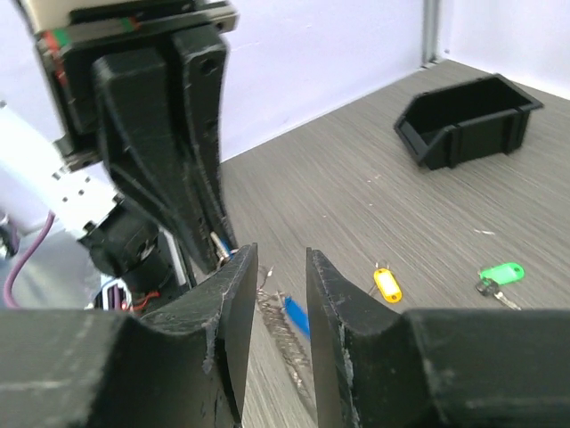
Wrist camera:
Suppose the yellow-tagged key at pixel x=385, y=280 is rotated so it points at the green-tagged key at pixel x=505, y=274. Does it then point right or left in the camera's view?

right

Would a gripper moving from the yellow-tagged key at pixel x=385, y=280 to the green-tagged key at pixel x=505, y=274 need to go rightward in the frame?

yes

